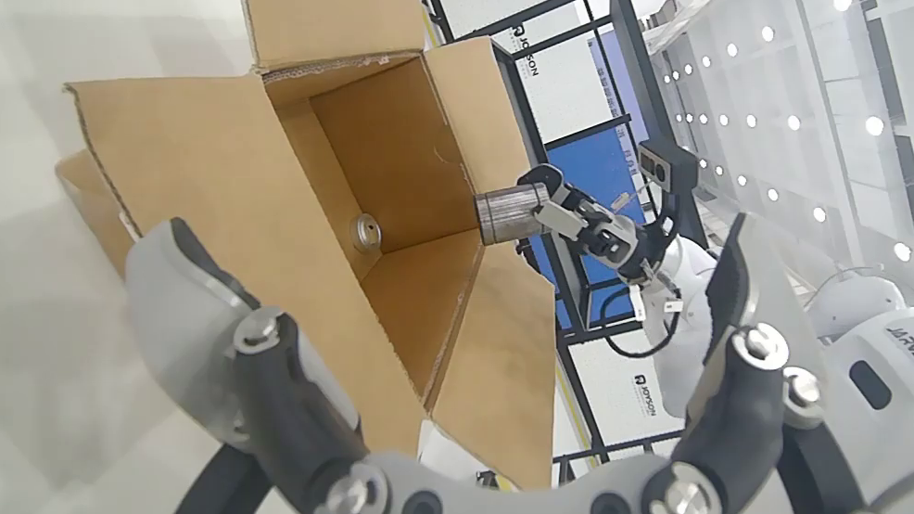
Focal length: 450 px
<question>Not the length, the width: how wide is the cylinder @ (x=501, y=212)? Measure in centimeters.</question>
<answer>I'd estimate 6.0 cm.</answer>
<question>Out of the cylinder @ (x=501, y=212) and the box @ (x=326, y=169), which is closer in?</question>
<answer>the cylinder</answer>
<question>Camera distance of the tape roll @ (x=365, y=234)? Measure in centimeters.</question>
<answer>About 55.0 cm.</answer>
